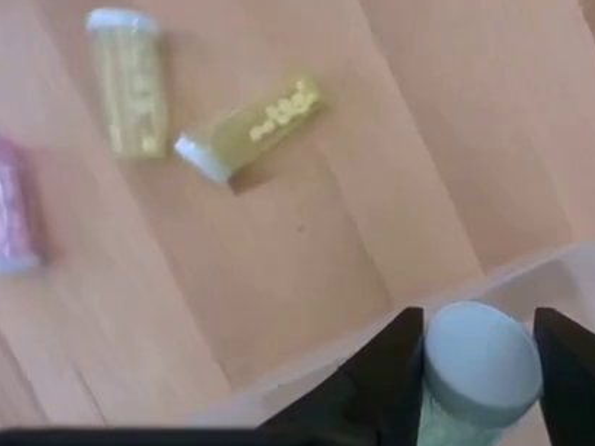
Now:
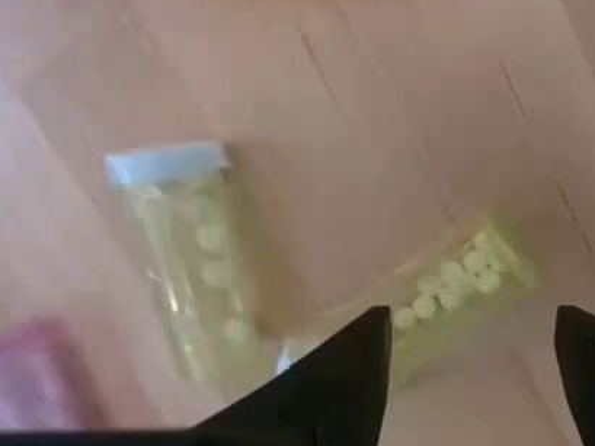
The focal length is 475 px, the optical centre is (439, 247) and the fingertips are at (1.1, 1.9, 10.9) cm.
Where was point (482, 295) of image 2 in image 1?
[300, 115]
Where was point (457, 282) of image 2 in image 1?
[288, 111]
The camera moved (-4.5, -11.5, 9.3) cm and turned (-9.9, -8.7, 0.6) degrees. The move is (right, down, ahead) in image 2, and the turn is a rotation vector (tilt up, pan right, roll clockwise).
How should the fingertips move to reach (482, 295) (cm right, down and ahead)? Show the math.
Same point in image 1: (300, 115)
Lens distortion: small
With the camera's turn undone = (300, 115) rotated by (9.9, 8.7, -0.6) degrees = (367, 28)
Shift in y = 28 − 295 = -267 px
Pixels from centre = 28 − 247 = -219 px
Depth = (focal length × move down − pixels from centre × move ahead) ÷ shift = (475 × (-11.5) − (-219) × 9.3) ÷ (-267) = (-5462.5 − (-2036.7)) ÷ (-267) = -3425.8 ÷ (-267) = 12.8 cm
Right of the camera = (x − centre x) × depth ÷ focal length = (482 − 439) × 12.8 ÷ 475 = 1.2 cm
Down from the camera = (y − centre y) × depth ÷ focal length = (295 − 247) × 12.8 ÷ 475 = 1.3 cm
Offset = (right, down, depth) − fingertips = (1.2, 1.3, 12.8) − (1.1, 1.9, 10.9) = (0.1, -0.6, 1.9) cm
Between the fingers? no
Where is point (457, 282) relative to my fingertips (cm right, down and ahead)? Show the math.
Same point in image 1: (288, 111)
Lens distortion: small
With the camera's turn undone = (288, 111) rotated by (9.9, 8.7, -0.6) degrees = (355, 25)
Shift in y = 25 − 282 = -257 px
Pixels from centre = 25 − 247 = -222 px
Depth = (focal length × move down − pixels from centre × move ahead) ÷ shift = (475 × (-11.5) − (-222) × 9.3) ÷ (-257) = (-5462.5 − (-2064.6)) ÷ (-257) = -3397.9 ÷ (-257) = 13.2 cm
Right of the camera = (x − centre x) × depth ÷ focal length = (457 − 439) × 13.2 ÷ 475 = 0.5 cm
Down from the camera = (y − centre y) × depth ÷ focal length = (282 − 247) × 13.2 ÷ 475 = 1.0 cm
Offset = (right, down, depth) − fingertips = (0.5, 1.0, 13.2) − (1.1, 1.9, 10.9) = (-0.6, -0.9, 2.3) cm
Between the fingers? no
